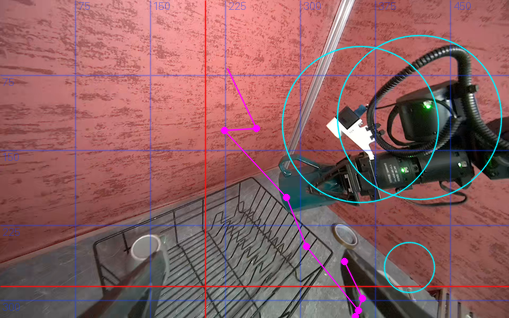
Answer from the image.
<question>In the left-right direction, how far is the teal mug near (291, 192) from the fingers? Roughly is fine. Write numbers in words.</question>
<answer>eight centimetres to the right</answer>
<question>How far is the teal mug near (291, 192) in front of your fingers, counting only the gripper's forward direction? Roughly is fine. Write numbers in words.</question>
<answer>twenty-two centimetres</answer>
